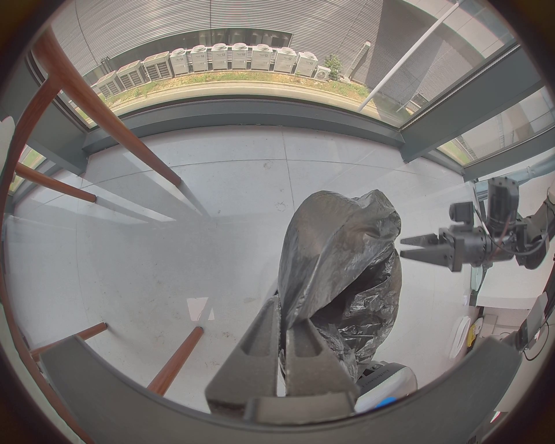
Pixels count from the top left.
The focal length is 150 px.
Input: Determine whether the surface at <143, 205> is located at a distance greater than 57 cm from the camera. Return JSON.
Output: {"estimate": false}
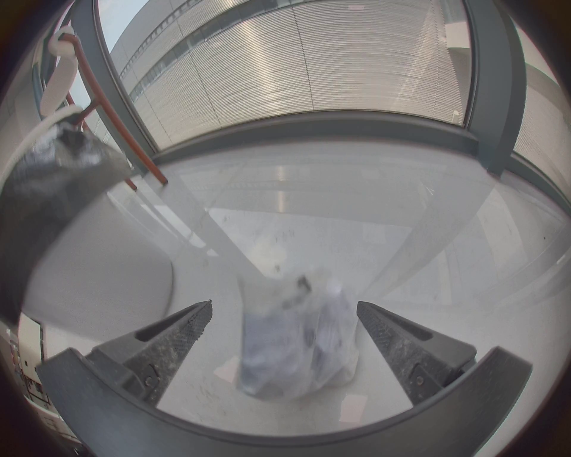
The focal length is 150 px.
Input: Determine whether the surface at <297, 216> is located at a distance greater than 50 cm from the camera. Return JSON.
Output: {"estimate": false}
